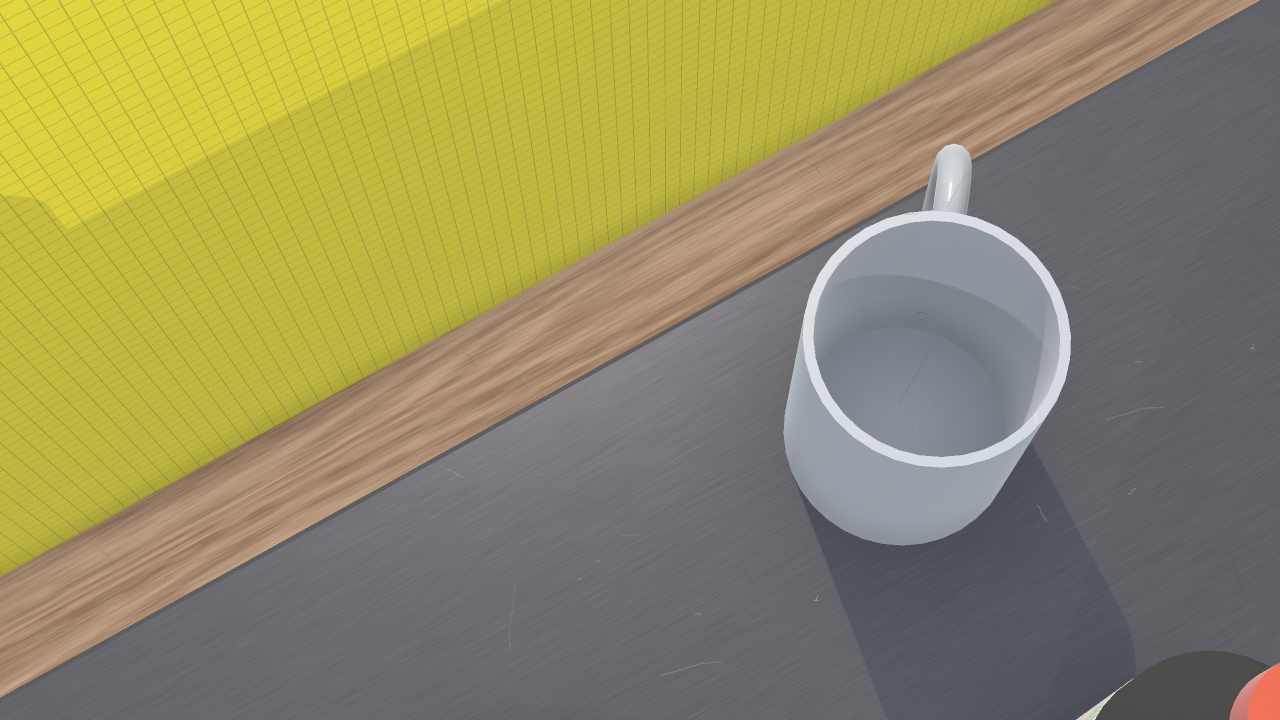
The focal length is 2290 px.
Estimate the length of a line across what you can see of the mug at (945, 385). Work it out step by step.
Physical span ≈ 7.8 cm
Opposite edges: (827, 263), (1018, 460)
Span in the image = √((1018 − 827)² + (460 − 263)²) = 274 px
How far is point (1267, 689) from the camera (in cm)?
48.8
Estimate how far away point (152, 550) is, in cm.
152.2
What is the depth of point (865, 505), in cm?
69.1
